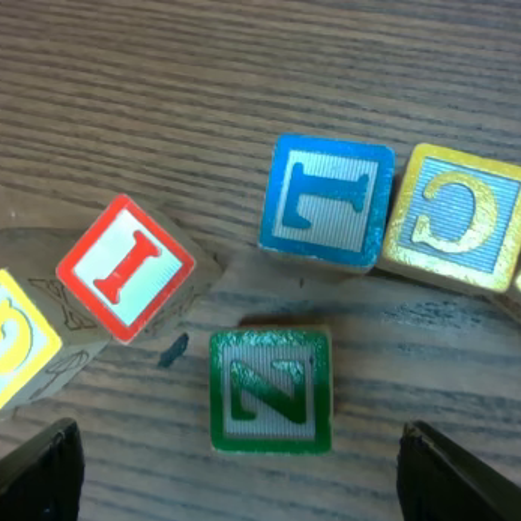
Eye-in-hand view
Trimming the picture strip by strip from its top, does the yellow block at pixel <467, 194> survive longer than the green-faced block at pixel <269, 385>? no
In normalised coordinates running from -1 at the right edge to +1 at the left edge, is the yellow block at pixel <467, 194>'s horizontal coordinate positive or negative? negative
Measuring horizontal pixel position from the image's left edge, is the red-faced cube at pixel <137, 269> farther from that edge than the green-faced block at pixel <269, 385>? no
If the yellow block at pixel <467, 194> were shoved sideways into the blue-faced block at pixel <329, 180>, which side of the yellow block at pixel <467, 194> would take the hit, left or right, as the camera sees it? left
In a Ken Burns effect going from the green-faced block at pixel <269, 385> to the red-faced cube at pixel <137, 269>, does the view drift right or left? left
